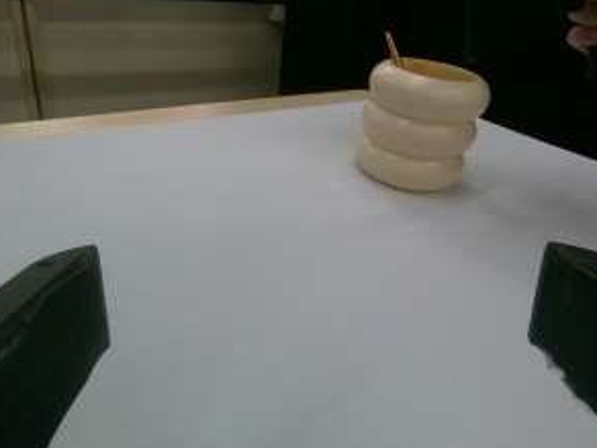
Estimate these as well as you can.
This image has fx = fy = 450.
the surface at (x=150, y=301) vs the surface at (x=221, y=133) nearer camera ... the surface at (x=150, y=301)
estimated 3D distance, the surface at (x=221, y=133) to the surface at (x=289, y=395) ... 32.1 cm
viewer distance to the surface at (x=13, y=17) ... 121.3 cm
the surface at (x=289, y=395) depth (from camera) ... 20.1 cm
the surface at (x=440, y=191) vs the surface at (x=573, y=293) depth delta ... 33.6 cm
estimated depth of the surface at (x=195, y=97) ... 169.8 cm
